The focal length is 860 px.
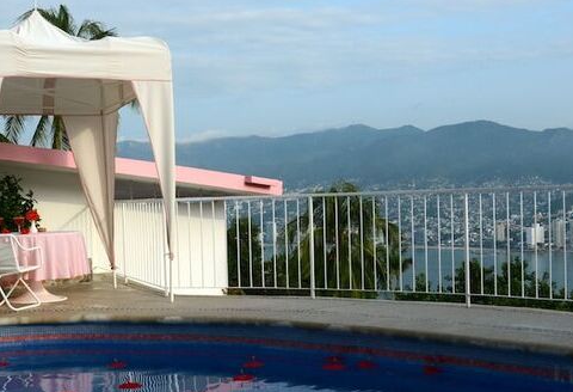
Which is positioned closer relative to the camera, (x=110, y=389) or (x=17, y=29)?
(x=110, y=389)

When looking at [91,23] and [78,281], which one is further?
[91,23]

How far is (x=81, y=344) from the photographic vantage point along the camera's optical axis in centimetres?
803

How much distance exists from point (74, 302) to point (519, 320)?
4.56 metres

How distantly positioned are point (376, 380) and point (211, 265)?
7.01 metres

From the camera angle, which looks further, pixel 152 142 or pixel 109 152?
pixel 109 152

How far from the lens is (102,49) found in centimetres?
798

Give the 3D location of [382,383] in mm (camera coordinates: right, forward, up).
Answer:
(699, 6258, -1360)

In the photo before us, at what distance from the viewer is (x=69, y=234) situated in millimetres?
9179

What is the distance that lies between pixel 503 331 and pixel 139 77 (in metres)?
4.08

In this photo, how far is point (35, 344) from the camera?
8001 millimetres

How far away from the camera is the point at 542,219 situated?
7542 millimetres

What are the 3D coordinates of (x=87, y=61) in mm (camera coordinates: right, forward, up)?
(-1847, 7945, 1248)

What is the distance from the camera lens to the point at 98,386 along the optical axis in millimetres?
6477

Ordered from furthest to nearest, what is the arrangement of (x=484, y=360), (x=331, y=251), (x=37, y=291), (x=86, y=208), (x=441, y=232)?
(x=331, y=251), (x=86, y=208), (x=37, y=291), (x=441, y=232), (x=484, y=360)

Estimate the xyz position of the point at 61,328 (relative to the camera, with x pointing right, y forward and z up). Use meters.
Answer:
(-2.12, 8.07, -1.24)

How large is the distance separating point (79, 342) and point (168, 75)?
8.78ft

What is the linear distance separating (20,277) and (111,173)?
1.96 meters

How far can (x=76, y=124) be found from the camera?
10384 millimetres

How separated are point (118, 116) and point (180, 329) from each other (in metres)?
3.54

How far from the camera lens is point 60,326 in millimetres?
8066

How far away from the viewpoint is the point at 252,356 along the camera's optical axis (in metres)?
7.38

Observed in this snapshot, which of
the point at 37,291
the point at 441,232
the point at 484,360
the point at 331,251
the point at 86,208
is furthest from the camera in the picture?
the point at 331,251
